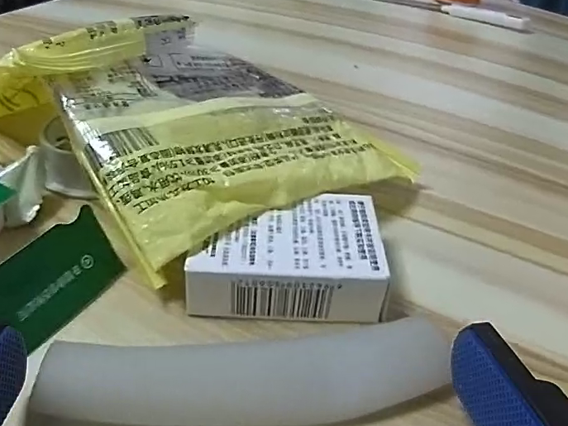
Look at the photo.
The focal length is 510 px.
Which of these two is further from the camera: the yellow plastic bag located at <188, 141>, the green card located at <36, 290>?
the yellow plastic bag

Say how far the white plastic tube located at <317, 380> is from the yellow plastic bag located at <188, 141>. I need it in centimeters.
~8.0 cm

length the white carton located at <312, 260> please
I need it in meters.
~0.053 m

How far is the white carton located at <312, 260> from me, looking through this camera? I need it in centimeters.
~13.2 cm

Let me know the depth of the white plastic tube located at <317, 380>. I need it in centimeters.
~10.7 cm

